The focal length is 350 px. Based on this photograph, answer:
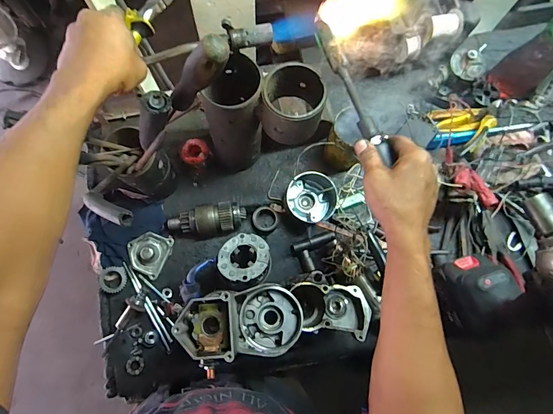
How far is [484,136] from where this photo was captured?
675mm

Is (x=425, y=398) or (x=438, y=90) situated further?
(x=438, y=90)

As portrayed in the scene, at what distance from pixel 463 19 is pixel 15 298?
30.12 inches

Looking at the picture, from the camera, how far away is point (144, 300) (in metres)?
0.61

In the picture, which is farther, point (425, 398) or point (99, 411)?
point (99, 411)

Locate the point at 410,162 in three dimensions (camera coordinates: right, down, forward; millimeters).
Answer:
(144, -49, 391)

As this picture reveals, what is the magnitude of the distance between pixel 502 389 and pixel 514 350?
17.6 cm

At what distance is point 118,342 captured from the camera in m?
0.60

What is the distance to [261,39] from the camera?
0.47 meters

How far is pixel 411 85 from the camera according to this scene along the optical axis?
0.72 meters

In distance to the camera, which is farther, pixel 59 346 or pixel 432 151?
pixel 59 346

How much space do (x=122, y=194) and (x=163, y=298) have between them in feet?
0.70

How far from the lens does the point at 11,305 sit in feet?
0.75

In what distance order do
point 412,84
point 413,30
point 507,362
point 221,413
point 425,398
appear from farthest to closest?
point 507,362 → point 412,84 → point 413,30 → point 221,413 → point 425,398

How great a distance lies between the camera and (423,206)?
39.1cm

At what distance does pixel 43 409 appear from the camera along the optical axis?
1.28 m

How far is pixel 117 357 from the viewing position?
0.59 m

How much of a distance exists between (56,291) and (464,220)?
1.42 meters

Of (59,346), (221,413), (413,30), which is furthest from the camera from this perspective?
(59,346)

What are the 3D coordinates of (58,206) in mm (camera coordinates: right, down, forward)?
(-186, -1, 281)

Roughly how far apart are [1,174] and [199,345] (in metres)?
0.29

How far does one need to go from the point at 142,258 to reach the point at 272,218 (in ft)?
0.83

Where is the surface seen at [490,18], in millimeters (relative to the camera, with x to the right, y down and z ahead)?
(529, -468, 908)
